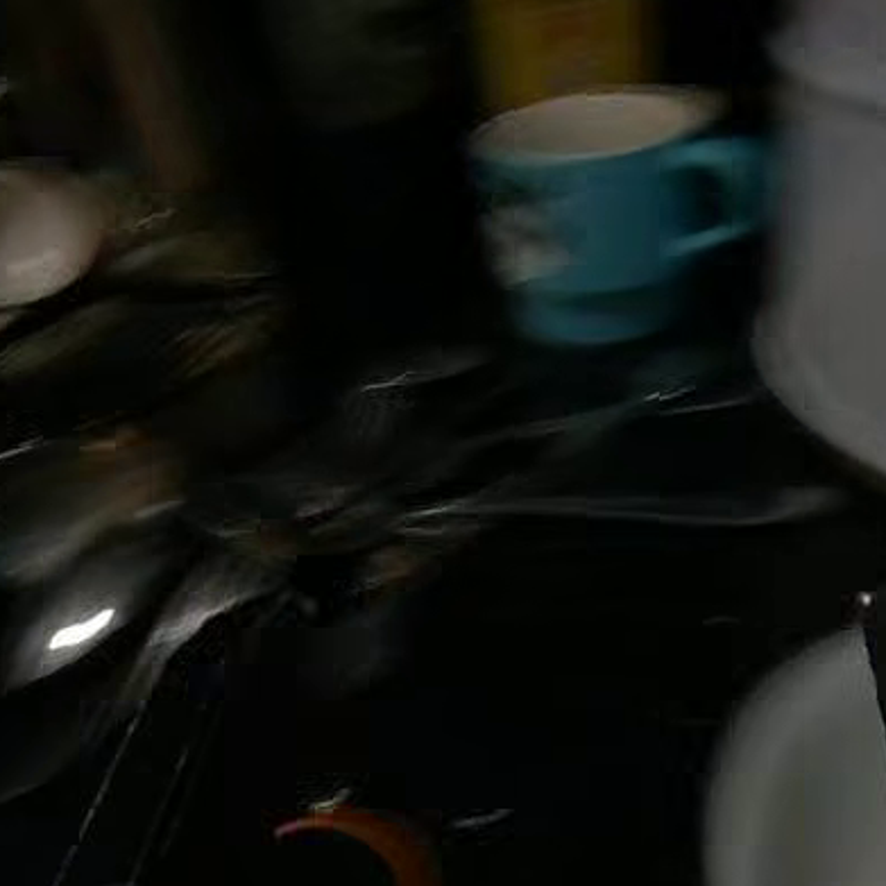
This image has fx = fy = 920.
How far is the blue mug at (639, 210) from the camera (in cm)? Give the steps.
True size ≈ 11.0 cm
Edge pixels: (487, 236), (760, 191)
Apparent size = √((760 − 487)² + (236 − 191)²) = 277 px
Depth = focal length × true size / apparent size = 920 × 11.0 / 277 = 36.5 cm
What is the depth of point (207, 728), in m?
0.076
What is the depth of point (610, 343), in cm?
37.4
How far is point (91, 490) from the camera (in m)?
0.294
